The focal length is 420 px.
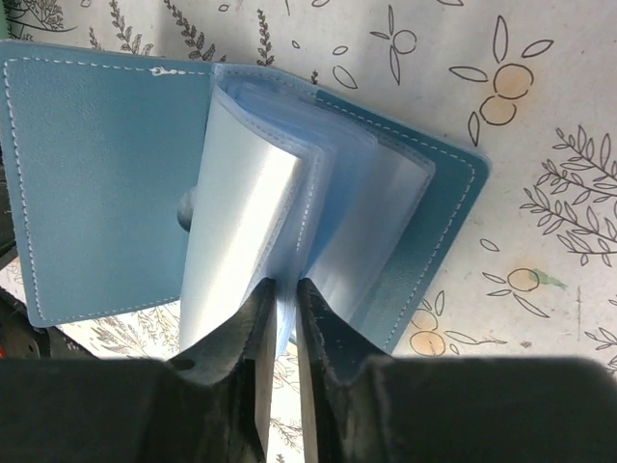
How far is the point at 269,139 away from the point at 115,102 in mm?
52

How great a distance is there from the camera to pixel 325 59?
0.441ft

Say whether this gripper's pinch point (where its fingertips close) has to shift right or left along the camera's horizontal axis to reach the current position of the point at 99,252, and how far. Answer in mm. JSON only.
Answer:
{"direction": "left", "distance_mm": 69}

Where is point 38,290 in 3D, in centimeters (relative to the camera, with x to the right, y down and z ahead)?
(-9.8, 2.1, 14.5)

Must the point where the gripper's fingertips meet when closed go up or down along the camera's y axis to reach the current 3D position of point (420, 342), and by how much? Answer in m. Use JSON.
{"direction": "down", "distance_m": 0.021}

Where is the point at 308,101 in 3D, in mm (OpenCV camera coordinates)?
(0, -43, 139)

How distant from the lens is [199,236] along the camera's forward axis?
0.154m

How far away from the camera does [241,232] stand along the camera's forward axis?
5.28 inches

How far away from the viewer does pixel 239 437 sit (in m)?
0.062

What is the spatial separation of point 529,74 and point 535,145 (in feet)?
0.061

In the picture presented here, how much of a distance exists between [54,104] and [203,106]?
0.150 ft

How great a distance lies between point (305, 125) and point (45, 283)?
0.356ft

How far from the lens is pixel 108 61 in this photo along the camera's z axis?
122mm

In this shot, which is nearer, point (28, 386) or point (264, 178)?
point (28, 386)

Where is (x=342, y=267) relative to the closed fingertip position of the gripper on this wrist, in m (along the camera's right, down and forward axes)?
(0.020, -0.007, 0.001)

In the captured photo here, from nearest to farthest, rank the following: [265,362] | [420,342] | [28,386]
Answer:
[28,386] < [265,362] < [420,342]

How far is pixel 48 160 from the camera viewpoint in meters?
0.126

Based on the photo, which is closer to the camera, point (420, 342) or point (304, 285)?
point (304, 285)

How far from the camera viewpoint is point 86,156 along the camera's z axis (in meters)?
0.131

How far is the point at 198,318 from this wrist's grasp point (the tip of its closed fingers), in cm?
4.3

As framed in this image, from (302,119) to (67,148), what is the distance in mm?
74

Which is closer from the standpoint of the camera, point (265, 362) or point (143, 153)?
point (265, 362)

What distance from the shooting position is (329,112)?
0.443ft

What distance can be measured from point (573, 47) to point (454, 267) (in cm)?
6.9

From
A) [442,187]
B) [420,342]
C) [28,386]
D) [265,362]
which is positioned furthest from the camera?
[420,342]

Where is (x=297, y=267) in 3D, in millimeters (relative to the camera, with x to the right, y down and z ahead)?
(-4, 12, 136)

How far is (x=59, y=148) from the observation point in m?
0.125
